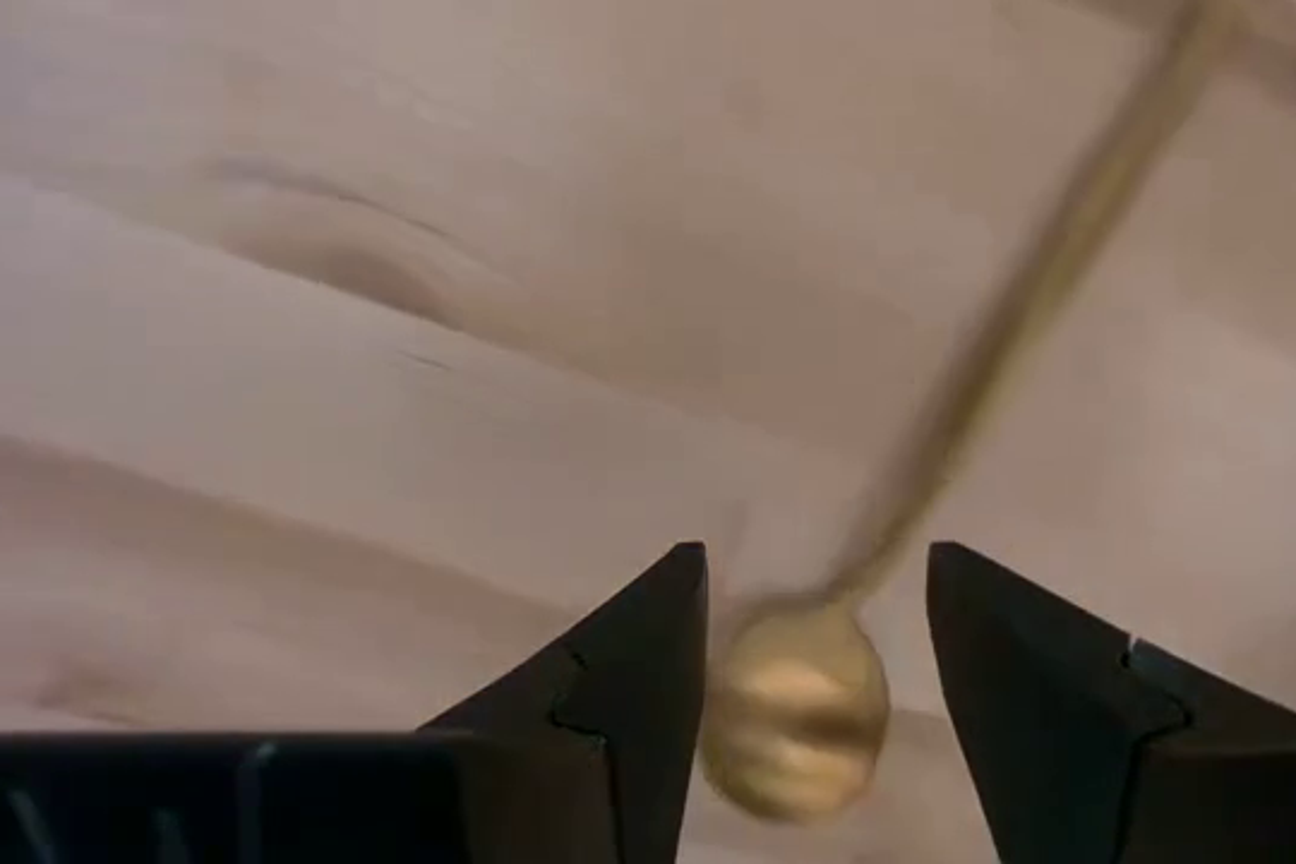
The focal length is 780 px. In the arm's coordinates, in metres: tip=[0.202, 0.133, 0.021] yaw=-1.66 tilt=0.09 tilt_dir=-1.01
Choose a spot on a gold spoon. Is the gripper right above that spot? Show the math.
Gold spoon: pixel (795, 723)
Where the gripper would land: (798, 473)
Gap right in the picture ≈ -0.002 m
Gap up in the picture ≈ -0.047 m
Picture right, in the arm's axes = (cos(yaw), sin(yaw)) = (cos(-1.66), sin(-1.66)) = (-0.089, -0.996)
Picture up, in the arm's axes = (-sin(yaw), cos(yaw)) = (0.996, -0.089)
Move = gap right × picture right + gap up × picture up = -0.002 × (-0.089, -0.996) + (-0.047) × (0.996, -0.089) = (-0.047, 0.006) m
Goal = tip + move = (0.202, 0.133) + (-0.047, 0.006) = (0.155, 0.139) m
Length of the move = √((-0.047)² + 0.006²) = 0.047 m
Lined up (within 0.02 m)? 0.047 ≥ 0.02, so no
